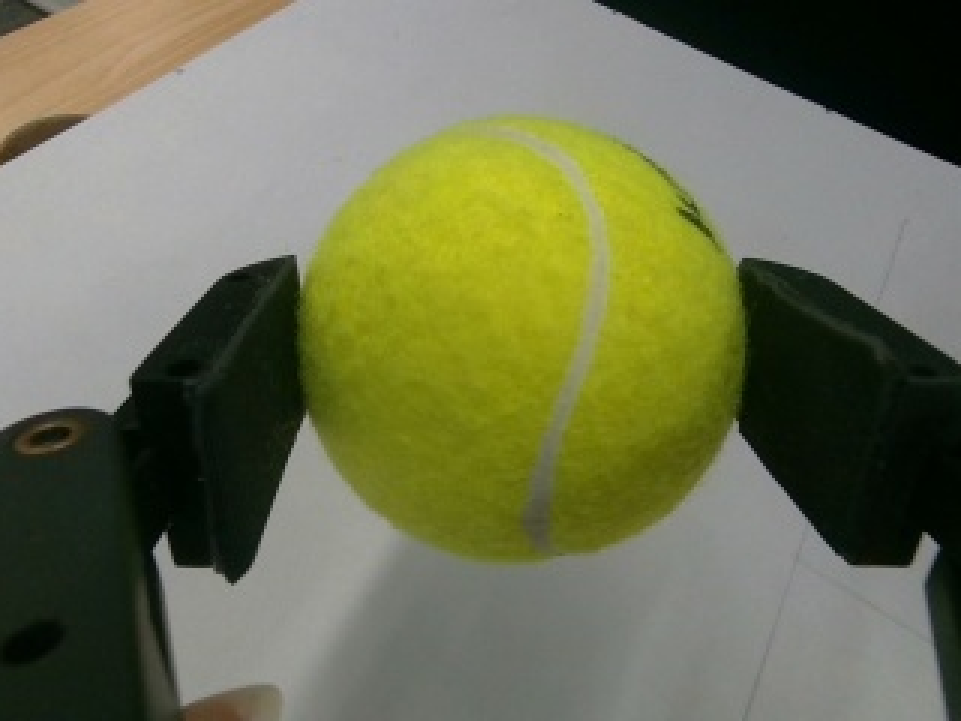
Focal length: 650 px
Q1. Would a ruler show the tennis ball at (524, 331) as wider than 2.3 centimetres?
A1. yes

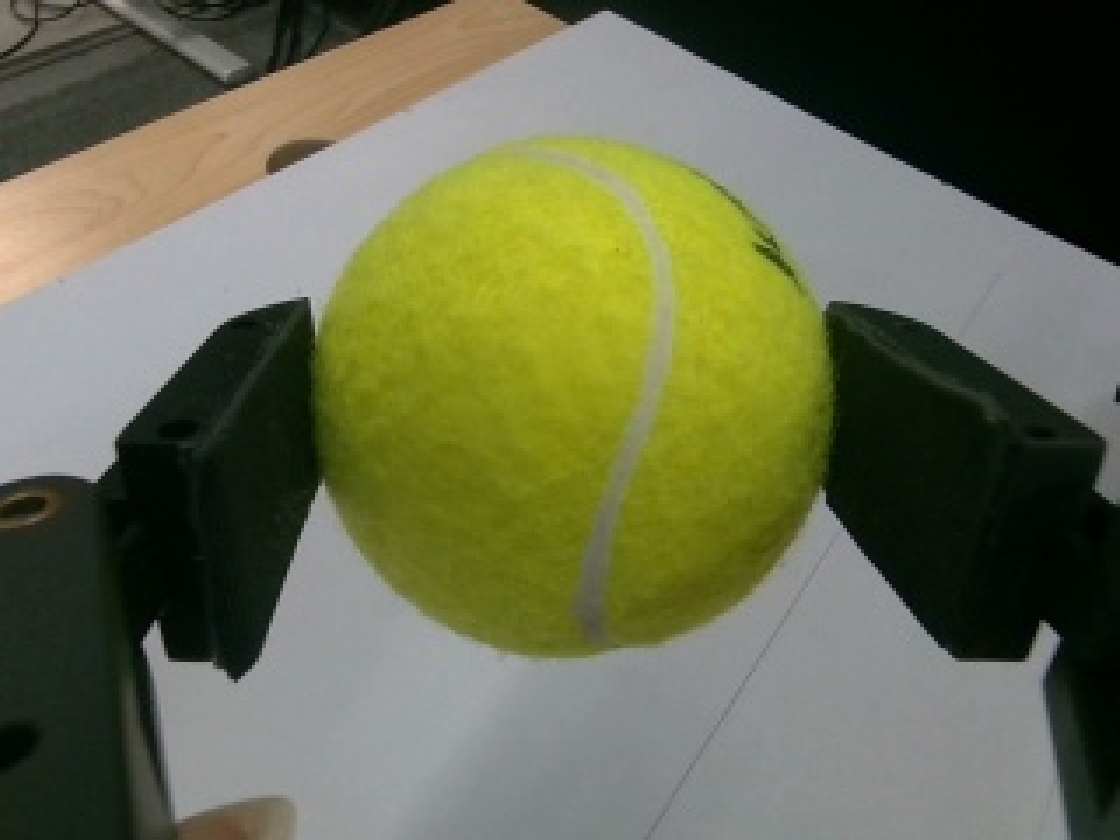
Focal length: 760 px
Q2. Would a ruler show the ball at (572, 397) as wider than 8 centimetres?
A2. no

